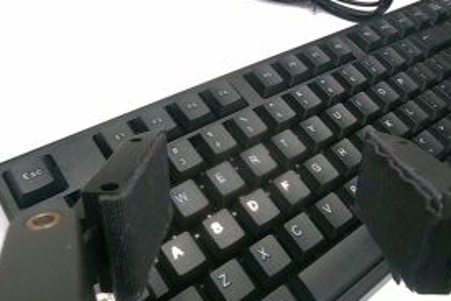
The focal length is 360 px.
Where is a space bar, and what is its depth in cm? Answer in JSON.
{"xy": [326, 278], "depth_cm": 14.3}
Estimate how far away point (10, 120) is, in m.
0.174
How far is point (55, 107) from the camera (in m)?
0.182
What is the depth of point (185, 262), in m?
0.134
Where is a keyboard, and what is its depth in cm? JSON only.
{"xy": [437, 74], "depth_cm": 22.3}
